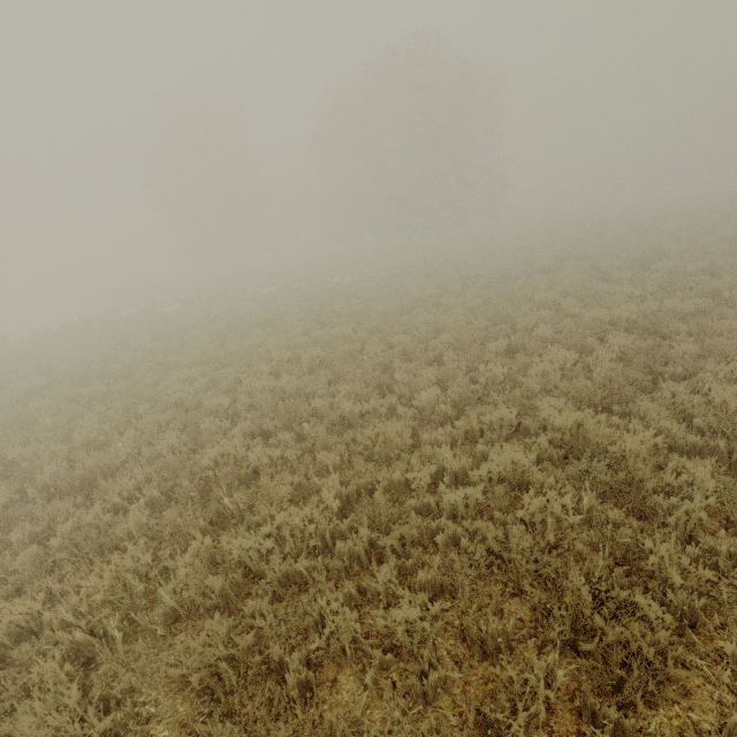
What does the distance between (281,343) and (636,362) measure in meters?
8.91

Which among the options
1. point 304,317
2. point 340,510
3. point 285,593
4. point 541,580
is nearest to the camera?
point 541,580

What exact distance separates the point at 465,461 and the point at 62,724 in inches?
175

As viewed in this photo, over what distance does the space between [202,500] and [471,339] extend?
6816 mm

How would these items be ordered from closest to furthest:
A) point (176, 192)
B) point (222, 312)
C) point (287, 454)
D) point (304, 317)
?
point (287, 454)
point (304, 317)
point (222, 312)
point (176, 192)

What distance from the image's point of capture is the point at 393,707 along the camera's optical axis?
9.63 ft

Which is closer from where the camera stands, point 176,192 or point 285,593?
point 285,593

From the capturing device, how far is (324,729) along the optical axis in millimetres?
2719

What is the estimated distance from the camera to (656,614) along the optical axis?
2959 millimetres

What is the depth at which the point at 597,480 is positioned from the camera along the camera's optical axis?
14.5 ft

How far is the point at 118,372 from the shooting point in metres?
11.0

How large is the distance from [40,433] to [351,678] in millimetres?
8860

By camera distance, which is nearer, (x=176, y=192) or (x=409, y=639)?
(x=409, y=639)

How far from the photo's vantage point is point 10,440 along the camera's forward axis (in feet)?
26.0

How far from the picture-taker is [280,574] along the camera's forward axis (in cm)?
400

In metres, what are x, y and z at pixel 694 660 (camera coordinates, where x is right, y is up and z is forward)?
(2.54, -2.27, 2.87)

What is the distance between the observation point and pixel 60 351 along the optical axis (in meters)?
15.5

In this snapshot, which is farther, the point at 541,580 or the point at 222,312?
the point at 222,312

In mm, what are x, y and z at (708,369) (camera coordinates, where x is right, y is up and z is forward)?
(5786, -10, 6266)
